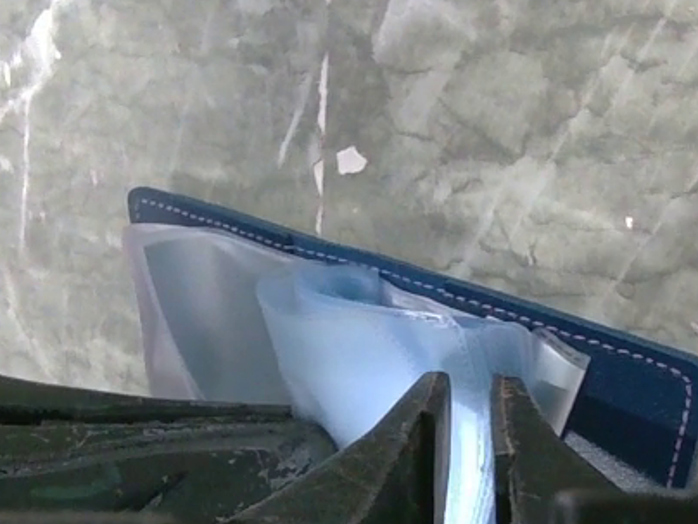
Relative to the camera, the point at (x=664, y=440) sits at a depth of 134mm.
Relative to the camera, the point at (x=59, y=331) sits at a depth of 289mm.
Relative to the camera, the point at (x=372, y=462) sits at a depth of 97mm.
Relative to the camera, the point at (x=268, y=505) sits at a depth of 86mm.
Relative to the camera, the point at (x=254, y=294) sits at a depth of 208mm.
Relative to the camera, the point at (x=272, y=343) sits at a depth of 209mm.
